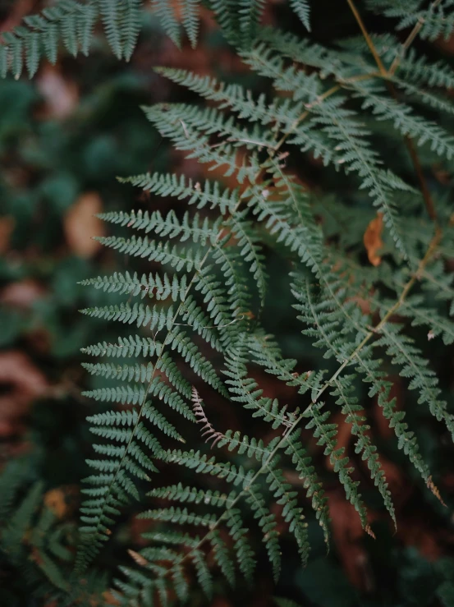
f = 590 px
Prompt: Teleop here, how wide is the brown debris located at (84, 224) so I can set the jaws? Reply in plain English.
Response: Something like 4.0 cm.

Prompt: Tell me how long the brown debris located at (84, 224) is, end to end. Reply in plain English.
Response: I'd put the brown debris located at (84, 224) at 6.6 cm.

